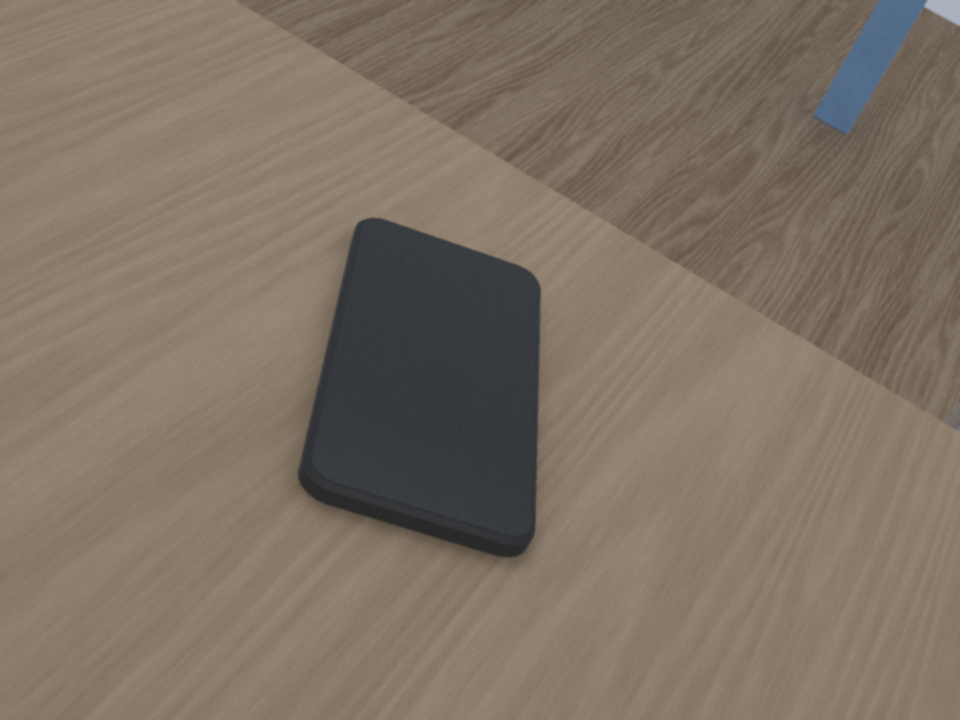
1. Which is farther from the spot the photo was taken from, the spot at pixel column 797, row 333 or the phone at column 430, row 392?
The spot at pixel column 797, row 333
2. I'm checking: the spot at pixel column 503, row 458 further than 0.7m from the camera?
No
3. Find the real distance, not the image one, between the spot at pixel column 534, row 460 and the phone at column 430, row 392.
~0.038m
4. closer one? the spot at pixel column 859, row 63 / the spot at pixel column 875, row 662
The spot at pixel column 875, row 662
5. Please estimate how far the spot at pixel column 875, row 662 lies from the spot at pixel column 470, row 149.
~0.263m
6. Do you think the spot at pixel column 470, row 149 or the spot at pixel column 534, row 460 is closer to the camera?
The spot at pixel column 534, row 460
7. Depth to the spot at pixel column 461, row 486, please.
~0.400m
